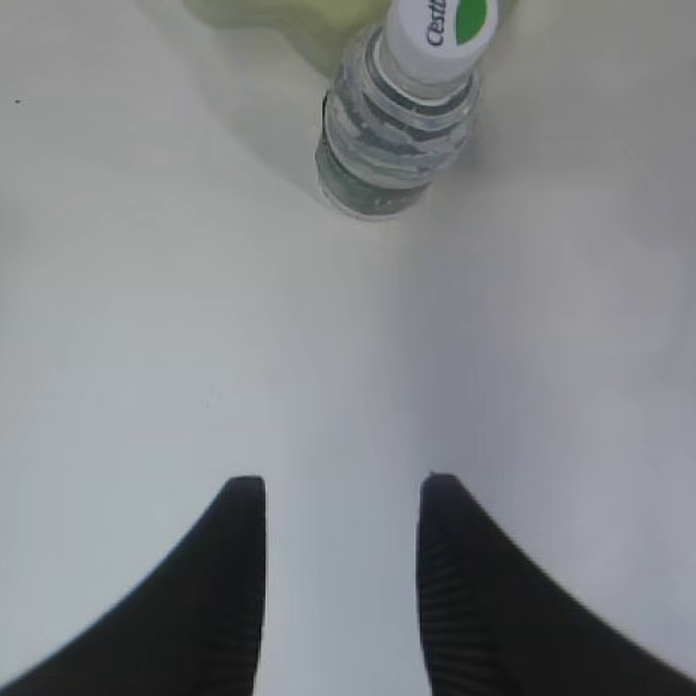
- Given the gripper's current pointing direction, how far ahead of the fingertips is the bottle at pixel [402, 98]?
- 168 millimeters
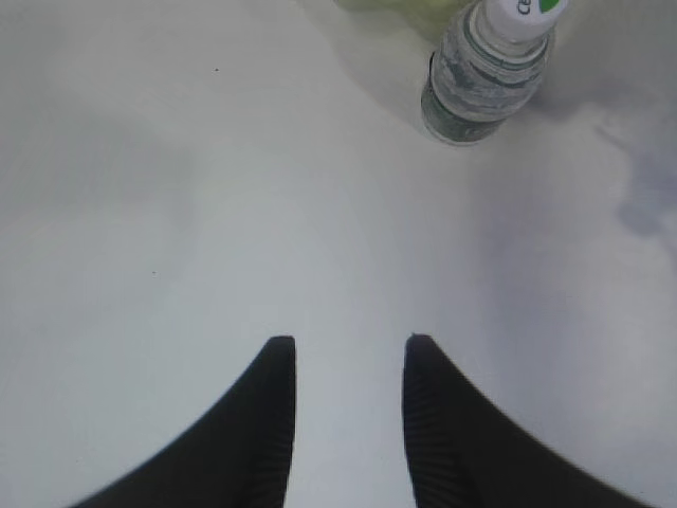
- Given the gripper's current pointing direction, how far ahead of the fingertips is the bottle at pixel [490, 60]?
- 164 millimeters
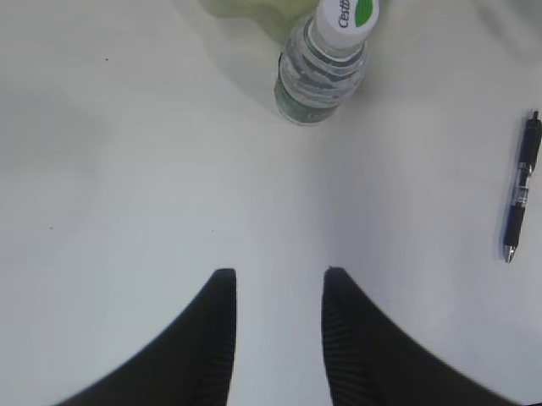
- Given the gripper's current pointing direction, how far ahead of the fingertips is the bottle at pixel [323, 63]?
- 171 millimeters
